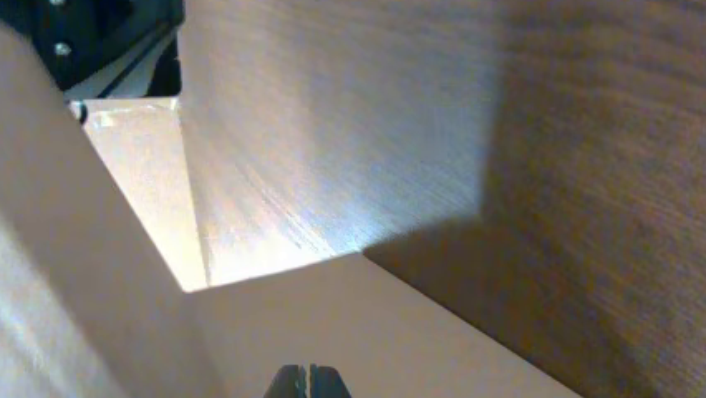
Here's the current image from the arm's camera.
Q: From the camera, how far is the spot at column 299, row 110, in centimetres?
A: 35.2 centimetres
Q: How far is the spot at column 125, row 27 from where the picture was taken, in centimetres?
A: 20.3 centimetres
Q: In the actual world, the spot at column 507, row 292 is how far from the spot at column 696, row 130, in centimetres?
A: 8.9 centimetres
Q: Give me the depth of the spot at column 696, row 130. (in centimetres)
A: 12.6 centimetres
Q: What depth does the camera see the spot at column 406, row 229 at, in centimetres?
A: 25.4 centimetres
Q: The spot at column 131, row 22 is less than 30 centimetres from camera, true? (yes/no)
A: Yes
